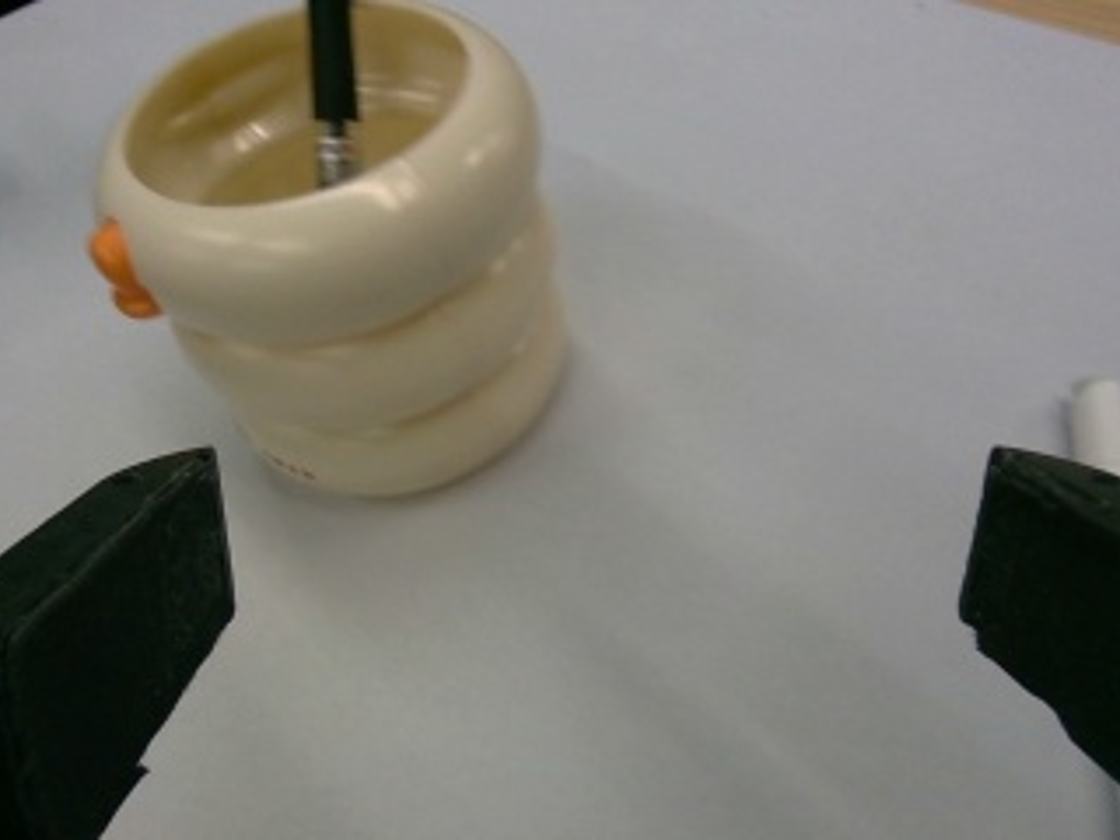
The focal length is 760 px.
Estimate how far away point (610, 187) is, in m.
0.288
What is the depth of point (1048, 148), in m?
0.270
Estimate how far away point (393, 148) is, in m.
0.213
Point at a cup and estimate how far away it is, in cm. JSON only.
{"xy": [358, 295], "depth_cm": 14.9}
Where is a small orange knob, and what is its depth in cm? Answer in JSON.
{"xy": [134, 302], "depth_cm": 16.2}
